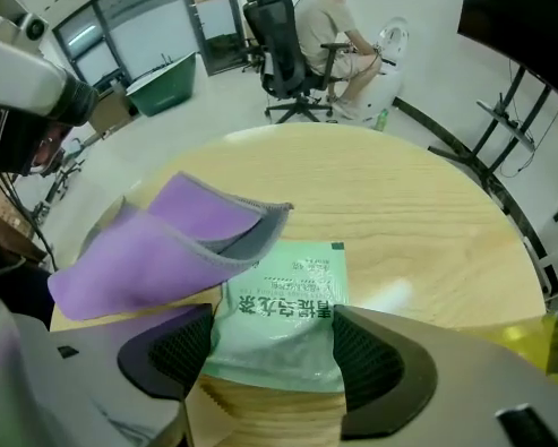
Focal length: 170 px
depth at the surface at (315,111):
2.22 metres.
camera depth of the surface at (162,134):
2.35 metres.
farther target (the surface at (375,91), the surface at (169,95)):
The surface at (169,95).
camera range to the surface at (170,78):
2.37 metres.
